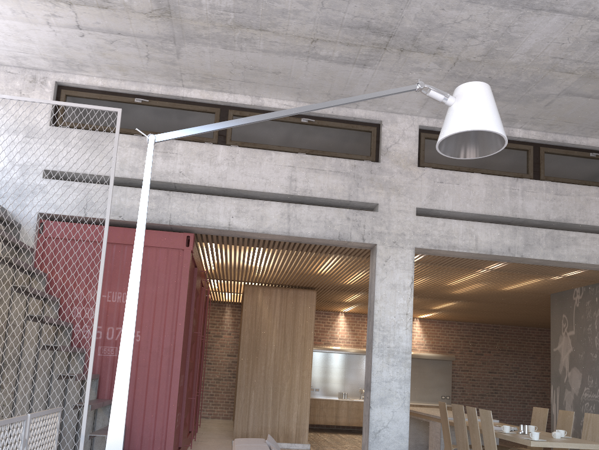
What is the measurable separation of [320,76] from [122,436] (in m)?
5.26

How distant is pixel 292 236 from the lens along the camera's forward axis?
6.86 meters

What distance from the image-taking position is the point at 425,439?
9908 mm

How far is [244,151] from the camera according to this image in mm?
7068

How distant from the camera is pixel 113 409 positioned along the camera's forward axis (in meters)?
2.50

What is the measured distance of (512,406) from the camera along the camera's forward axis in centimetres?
1451

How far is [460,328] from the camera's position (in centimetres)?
1494

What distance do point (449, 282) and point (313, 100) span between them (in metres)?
4.18

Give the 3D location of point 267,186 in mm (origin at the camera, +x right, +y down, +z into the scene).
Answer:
(-421, -491, 6978)

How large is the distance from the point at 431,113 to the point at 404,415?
4.11 m

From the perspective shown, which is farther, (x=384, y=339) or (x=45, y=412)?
(x=384, y=339)

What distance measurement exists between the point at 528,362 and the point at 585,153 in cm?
911

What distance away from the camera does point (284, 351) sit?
10233 mm

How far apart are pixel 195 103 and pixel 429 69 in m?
3.04

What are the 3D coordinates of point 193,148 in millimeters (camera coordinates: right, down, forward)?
(-1390, -975, 6988)

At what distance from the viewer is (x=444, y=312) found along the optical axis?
13194 mm

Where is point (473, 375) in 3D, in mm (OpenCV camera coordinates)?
(5073, 4326, 14613)

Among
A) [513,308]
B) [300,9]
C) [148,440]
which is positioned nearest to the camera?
[300,9]

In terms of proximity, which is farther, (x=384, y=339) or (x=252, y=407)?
(x=252, y=407)

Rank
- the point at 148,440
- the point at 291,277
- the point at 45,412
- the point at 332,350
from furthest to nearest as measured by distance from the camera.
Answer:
the point at 332,350, the point at 291,277, the point at 148,440, the point at 45,412

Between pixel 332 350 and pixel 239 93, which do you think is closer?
pixel 239 93

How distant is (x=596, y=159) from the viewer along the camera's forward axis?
7.85 meters

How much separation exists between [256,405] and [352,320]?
17.5ft
